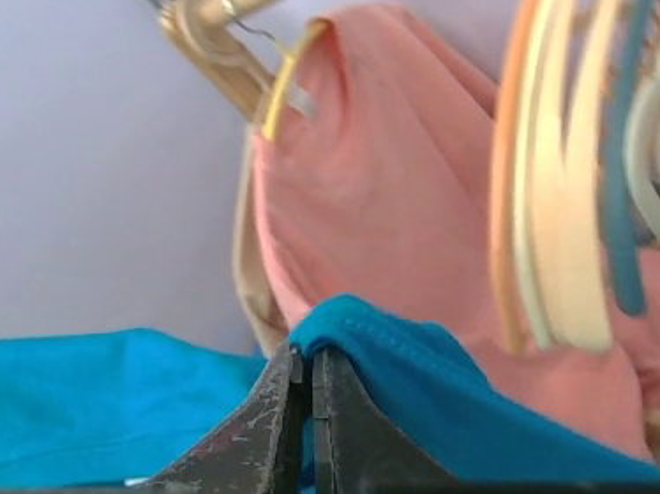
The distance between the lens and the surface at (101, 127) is 36 inches.
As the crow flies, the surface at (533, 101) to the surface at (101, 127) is 27 inches.
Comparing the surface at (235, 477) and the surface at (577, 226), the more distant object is the surface at (577, 226).
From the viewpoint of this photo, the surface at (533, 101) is 15 inches away.
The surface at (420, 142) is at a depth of 28 inches.
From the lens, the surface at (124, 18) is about 37 inches away.
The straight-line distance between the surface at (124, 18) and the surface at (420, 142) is 19 inches.
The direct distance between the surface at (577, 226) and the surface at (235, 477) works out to 12 inches.
